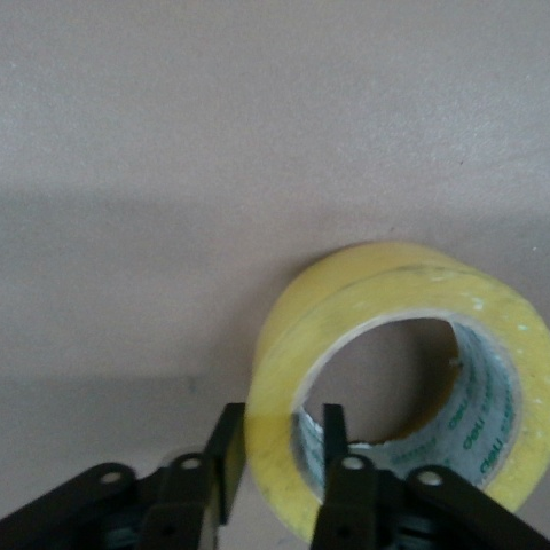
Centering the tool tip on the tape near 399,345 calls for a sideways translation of 2 inches right.
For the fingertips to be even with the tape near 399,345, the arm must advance 1 inch.
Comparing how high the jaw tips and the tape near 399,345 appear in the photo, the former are lower.
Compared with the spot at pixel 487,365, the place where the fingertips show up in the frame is lower.
